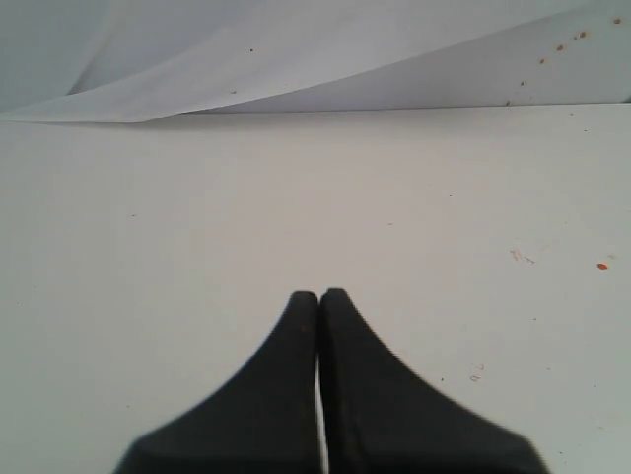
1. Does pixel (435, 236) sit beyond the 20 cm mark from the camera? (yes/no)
Yes.
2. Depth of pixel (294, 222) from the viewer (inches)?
It's roughly 17.7 in from the lens.
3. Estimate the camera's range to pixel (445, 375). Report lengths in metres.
Its depth is about 0.306 m.
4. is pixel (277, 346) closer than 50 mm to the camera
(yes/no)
No.
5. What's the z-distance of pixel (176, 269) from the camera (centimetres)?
Estimated at 40.2 cm.
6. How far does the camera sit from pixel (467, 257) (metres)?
Its depth is about 0.400 m.
